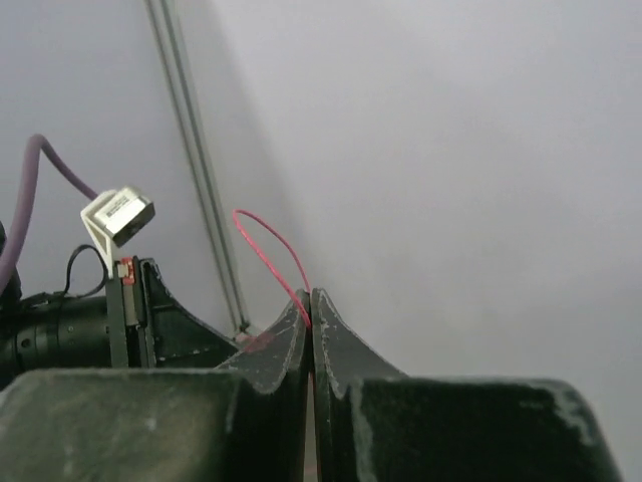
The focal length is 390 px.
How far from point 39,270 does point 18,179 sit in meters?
0.138

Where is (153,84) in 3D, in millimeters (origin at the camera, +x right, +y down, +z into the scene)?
(-261, -249, 610)

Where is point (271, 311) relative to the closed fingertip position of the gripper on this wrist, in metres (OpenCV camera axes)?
(-0.099, 0.120, 0.668)

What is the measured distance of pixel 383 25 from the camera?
385 mm

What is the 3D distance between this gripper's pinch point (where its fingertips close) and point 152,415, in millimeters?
119

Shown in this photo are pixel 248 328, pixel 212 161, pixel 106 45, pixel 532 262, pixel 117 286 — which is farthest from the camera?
pixel 248 328

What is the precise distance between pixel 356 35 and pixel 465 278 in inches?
11.50

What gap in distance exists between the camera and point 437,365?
0.549 metres

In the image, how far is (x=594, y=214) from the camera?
0.333 m

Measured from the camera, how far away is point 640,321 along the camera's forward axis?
13.61 inches

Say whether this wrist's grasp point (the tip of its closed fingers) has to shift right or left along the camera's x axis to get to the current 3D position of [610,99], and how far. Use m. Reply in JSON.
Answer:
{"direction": "right", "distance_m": 0.221}

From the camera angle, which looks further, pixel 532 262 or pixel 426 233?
pixel 426 233

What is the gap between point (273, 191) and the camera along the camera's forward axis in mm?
627

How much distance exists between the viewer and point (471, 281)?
0.449 metres

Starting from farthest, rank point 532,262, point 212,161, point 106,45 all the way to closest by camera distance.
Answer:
point 212,161
point 106,45
point 532,262

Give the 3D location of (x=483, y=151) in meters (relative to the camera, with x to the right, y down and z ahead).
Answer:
(0.155, -0.089, 0.374)

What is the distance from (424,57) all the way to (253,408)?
15.80 inches

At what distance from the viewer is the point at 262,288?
0.800 m

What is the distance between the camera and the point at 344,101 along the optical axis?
458 millimetres

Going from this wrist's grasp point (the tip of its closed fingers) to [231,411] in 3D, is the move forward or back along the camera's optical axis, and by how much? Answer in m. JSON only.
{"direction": "back", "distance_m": 0.118}

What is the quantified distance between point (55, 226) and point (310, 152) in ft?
1.280

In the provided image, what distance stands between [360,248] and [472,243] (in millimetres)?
166

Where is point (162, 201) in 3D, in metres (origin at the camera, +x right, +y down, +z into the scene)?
(-0.277, -0.075, 0.683)

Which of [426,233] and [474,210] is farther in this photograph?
[426,233]

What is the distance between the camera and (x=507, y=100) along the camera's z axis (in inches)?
13.39

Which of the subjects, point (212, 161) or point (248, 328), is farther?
point (248, 328)

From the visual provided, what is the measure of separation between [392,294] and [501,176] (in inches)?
9.18
